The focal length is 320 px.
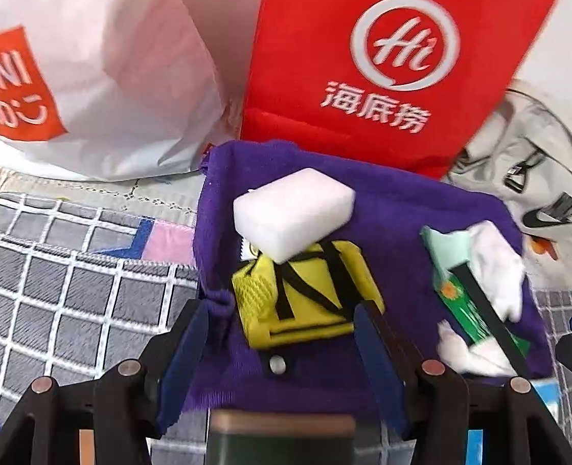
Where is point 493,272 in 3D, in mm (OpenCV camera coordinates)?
(202, 40, 256)

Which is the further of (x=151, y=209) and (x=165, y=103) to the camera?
(x=151, y=209)

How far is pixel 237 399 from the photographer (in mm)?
161

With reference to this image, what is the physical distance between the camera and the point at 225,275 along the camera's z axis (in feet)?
0.686

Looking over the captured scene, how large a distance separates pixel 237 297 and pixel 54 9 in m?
0.209

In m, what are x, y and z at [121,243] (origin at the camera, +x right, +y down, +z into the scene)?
(-0.130, 0.009, 0.226)

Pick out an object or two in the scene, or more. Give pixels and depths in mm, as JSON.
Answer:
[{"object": "white sponge", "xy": [294, 212], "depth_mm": 214}, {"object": "small yellow bag", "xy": [312, 296], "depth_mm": 223}]

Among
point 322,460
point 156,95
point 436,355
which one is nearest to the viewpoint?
point 322,460

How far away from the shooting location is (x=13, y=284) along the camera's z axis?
0.589ft

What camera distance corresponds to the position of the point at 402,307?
0.252 m

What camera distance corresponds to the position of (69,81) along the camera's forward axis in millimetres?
131

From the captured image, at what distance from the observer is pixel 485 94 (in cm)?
22.0

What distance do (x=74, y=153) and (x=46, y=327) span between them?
132 mm

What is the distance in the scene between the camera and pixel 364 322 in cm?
10.6

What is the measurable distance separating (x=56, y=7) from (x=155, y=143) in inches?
5.42

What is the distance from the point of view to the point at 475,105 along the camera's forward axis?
23.2 cm

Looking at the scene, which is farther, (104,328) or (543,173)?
(543,173)

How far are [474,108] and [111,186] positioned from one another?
337mm
